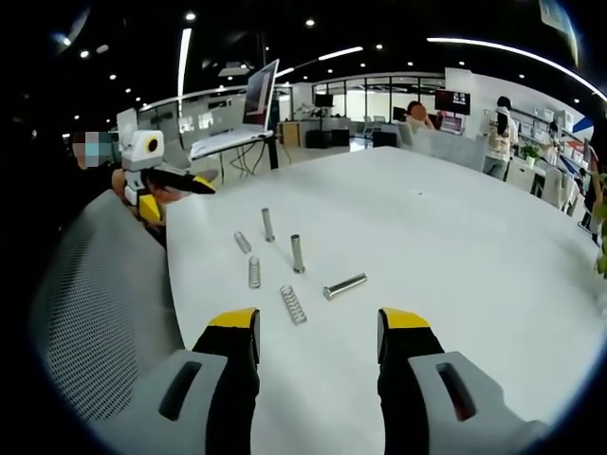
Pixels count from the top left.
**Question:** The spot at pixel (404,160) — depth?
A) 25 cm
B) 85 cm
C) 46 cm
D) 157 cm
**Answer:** B)

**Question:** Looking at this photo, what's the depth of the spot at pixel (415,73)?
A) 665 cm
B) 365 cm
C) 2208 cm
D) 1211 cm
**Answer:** B)

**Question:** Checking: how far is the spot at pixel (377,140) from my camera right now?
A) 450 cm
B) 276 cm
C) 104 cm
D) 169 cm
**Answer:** A)

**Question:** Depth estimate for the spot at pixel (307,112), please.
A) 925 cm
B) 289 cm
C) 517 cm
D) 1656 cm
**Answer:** C)

